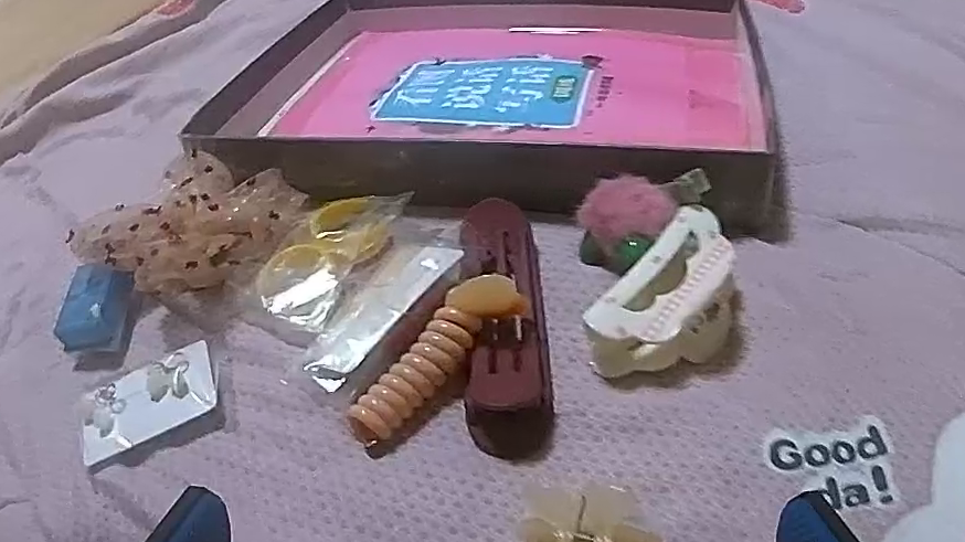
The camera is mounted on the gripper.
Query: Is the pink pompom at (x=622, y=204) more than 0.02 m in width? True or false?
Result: True.
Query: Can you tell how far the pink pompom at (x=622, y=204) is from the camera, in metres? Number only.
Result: 0.267
